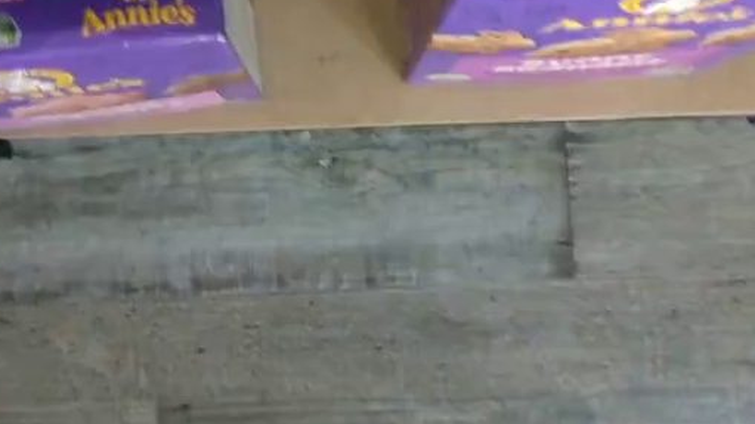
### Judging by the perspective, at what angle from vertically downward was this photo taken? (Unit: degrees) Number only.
4

